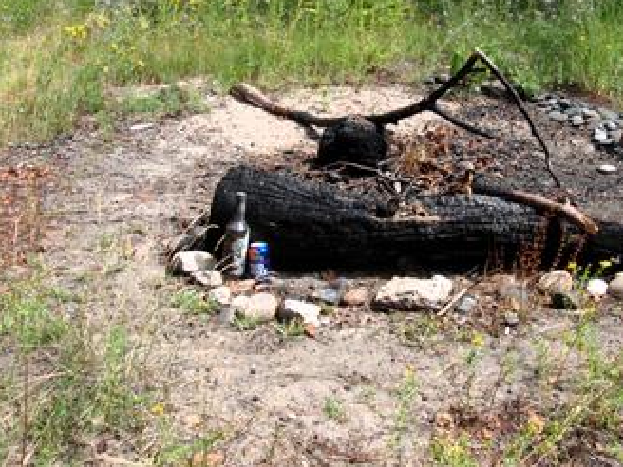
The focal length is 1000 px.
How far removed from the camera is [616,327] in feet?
11.3

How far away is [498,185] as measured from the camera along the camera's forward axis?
4139mm

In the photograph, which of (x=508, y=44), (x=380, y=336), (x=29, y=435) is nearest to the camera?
(x=29, y=435)

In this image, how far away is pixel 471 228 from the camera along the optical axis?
3850 millimetres

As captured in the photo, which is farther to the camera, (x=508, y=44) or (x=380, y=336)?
(x=508, y=44)

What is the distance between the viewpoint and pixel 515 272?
3.86m

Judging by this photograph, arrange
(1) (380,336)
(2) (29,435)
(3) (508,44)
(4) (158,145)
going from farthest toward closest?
(3) (508,44)
(4) (158,145)
(1) (380,336)
(2) (29,435)

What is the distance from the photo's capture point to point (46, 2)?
27.6ft

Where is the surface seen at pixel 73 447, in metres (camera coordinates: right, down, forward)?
(-0.65, 0.59, 2.86)

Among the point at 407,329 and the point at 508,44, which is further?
the point at 508,44

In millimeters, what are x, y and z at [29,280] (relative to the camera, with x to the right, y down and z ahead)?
(-1000, 164, 3687)

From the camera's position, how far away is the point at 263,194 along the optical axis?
3958mm

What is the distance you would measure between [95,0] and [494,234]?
17.3 feet

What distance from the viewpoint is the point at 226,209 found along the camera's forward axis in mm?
3974

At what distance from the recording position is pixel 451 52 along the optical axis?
21.8 feet

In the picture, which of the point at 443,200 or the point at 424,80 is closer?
the point at 443,200

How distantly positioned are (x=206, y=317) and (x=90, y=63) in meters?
3.27

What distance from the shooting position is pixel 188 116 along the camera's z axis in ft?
18.9

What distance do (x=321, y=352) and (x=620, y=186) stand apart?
2048 mm

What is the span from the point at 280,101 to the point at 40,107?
134 centimetres

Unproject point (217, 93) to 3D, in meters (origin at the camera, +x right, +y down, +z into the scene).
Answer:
(-0.56, -0.84, 6.07)

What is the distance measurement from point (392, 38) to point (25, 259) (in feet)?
12.0

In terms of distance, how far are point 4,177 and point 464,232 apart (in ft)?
7.42
